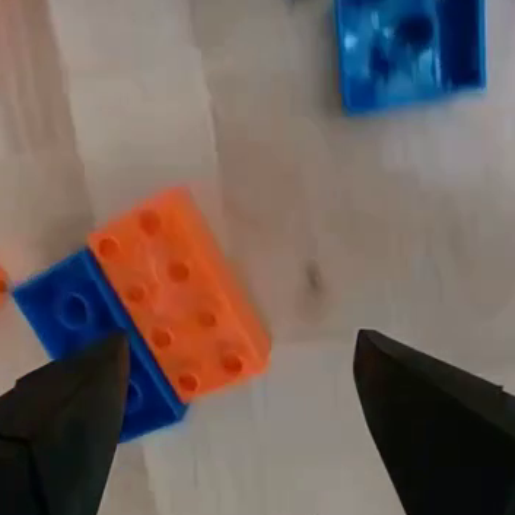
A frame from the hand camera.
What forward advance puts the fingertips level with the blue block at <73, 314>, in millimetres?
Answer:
41 millimetres or so.
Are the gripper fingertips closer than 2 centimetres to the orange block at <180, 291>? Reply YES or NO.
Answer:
NO.
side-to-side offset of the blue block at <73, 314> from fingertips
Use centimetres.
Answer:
Should be 5.3 centimetres to the left.
